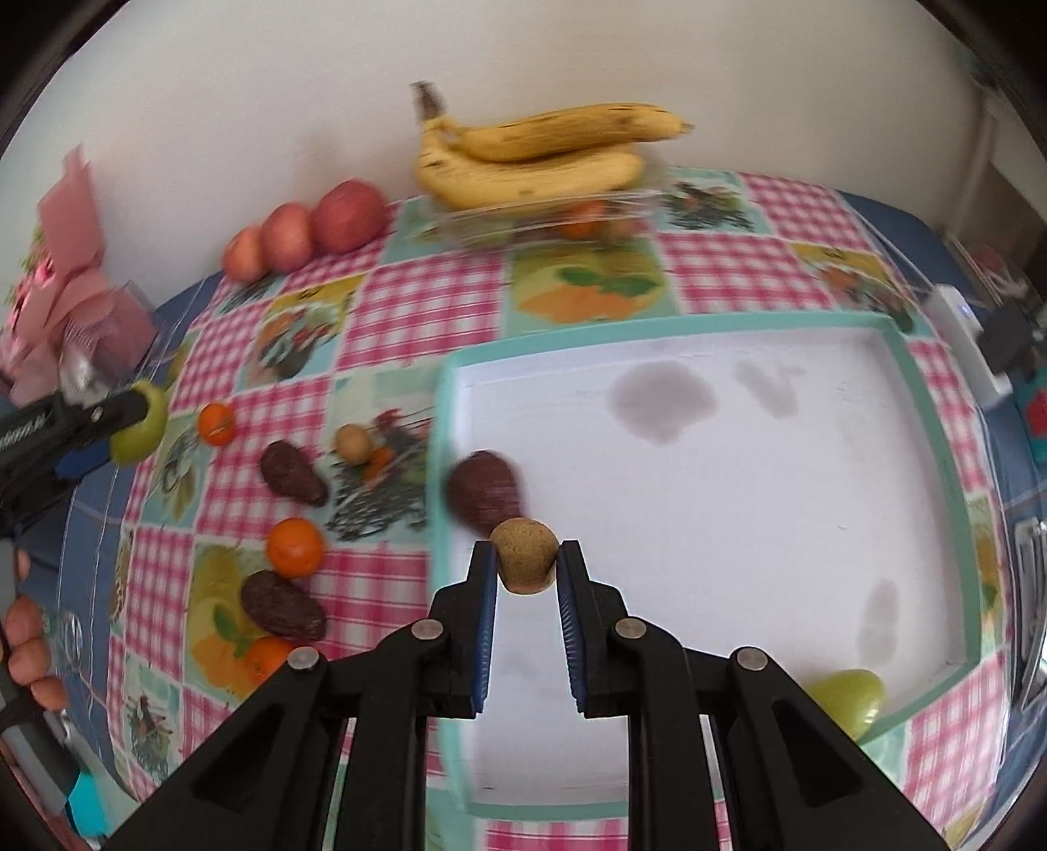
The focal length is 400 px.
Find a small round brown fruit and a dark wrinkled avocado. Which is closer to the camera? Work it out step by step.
Small round brown fruit: at (525, 544), depth ≈ 12.2 cm
Dark wrinkled avocado: at (270, 601), depth ≈ 17.3 cm
Comparison: 12.2 < 17.3
Closer: small round brown fruit
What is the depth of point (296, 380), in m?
0.272
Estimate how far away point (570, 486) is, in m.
0.197
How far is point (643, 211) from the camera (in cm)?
23.2
